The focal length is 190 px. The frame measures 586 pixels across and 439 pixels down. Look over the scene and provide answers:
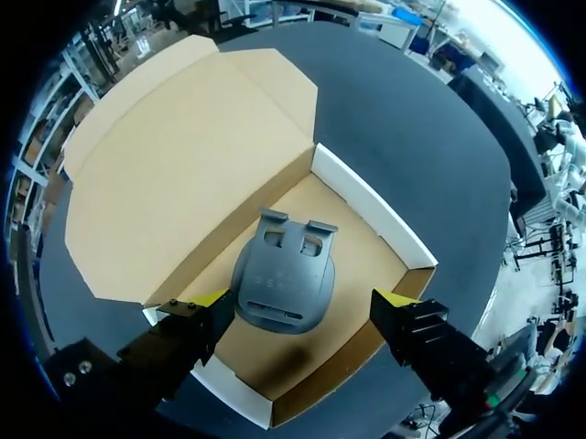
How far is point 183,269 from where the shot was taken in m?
0.127

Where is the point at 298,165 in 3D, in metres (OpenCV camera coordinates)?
(-0.003, -0.050, 0.154)

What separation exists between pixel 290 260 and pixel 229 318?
0.066 meters

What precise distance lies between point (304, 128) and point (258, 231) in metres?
0.093

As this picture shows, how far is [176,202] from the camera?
117mm

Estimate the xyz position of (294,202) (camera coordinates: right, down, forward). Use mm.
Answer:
(-7, -22, 176)

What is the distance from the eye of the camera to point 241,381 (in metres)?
0.129

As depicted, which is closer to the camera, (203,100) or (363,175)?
(203,100)

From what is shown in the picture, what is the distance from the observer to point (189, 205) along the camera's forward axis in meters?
0.120

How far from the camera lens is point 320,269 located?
151mm

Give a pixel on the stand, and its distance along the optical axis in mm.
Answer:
(282, 280), 146 mm

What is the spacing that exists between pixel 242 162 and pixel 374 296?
126 millimetres

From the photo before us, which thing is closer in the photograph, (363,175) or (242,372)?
(242,372)

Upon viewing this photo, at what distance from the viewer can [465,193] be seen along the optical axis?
20.0 centimetres

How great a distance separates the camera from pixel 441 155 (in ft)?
0.693

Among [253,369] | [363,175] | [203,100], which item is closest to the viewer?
[203,100]

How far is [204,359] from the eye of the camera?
64 millimetres

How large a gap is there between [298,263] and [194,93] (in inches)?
6.70
